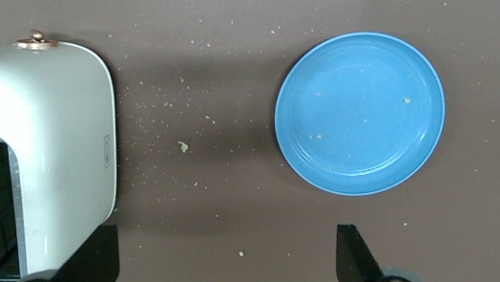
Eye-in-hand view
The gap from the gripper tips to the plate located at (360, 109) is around 32 centimetres.
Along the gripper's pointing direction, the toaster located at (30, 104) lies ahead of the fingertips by 12 centimetres.
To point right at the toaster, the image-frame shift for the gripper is up.
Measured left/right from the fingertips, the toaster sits 16 centimetres to the left.
